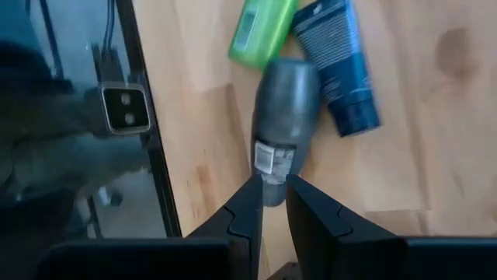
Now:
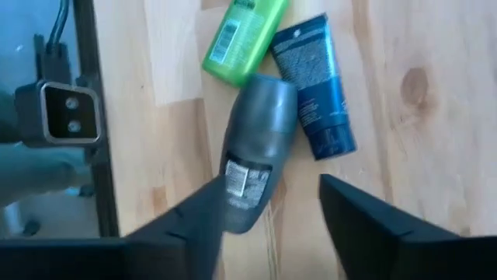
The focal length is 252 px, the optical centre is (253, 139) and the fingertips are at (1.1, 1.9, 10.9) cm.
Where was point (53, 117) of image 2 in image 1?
[112, 113]
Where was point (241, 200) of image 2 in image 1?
[271, 177]
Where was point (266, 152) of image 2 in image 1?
[290, 133]
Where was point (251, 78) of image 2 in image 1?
[271, 65]
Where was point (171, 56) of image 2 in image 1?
[201, 46]
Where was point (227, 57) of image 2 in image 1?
[249, 45]
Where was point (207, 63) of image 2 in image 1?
[232, 51]
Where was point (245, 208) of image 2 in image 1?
[275, 184]
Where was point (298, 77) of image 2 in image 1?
[320, 55]
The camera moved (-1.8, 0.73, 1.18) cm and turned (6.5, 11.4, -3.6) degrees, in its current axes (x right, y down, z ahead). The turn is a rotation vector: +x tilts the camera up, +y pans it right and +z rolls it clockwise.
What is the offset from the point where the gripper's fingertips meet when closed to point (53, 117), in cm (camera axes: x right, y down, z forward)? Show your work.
Same point in image 1: (112, 113)
Lens distortion: small, but the parallax is too slight for a reliable depth
Depth by eye ≈ 17.9 cm
Right of the camera ≈ -14.5 cm
Down from the camera ≈ -1.6 cm
From the fingertips = (right, down, depth) - fingertips = (-14.5, -1.6, 17.9) - (1.1, 1.9, 10.9) = (-15.6, -3.5, 7.0) cm
Between the fingers? no
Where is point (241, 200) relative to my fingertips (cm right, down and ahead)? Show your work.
Same point in image 1: (271, 177)
Lens distortion: small
Corrected for the turn = (271, 177) rotated by (-6.5, -11.4, 3.6) degrees = (217, 207)
Parallax in x = 217 - 241 = -24 px
Pixels from centre = 217 - 253 = -36 px
Depth = (focal length · move right - pixels from centre · move ahead) / parallax = (252 · (-1.8) - (-36) · 1.18) / (-24) = (-453.6 - (-42.48)) / (-24) = -411.12 / (-24) = 17.1 cm
Right of the camera = (x - centre x) · depth / focal length = (241 - 253) · 17.1 / 252 = -0.8 cm
Down from the camera = (y - centre y) · depth / focal length = (200 - 139) · 17.1 / 252 = 4.1 cm
From the fingertips = (right, down, depth) - fingertips = (-0.8, 4.1, 17.1) - (1.1, 1.9, 10.9) = (-1.9, 2.2, 6.2) cm
Between the fingers? no
